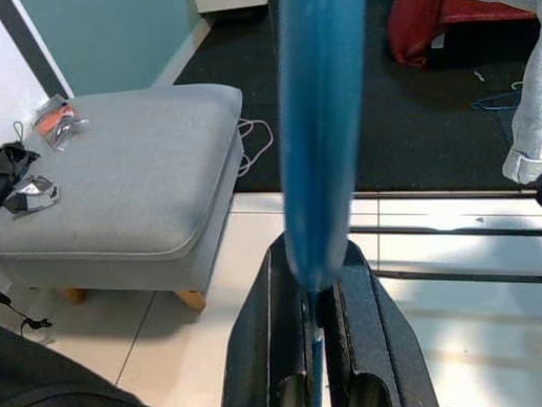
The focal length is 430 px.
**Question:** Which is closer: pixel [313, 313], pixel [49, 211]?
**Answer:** pixel [313, 313]

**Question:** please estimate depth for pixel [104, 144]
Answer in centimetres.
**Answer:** ~96.4 cm

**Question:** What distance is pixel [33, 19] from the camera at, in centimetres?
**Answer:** ~114.5 cm

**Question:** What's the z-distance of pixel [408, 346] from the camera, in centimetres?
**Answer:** ~7.3 cm

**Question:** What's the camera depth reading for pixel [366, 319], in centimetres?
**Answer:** ~7.5 cm

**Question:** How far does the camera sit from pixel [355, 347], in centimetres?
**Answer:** ~7.1 cm

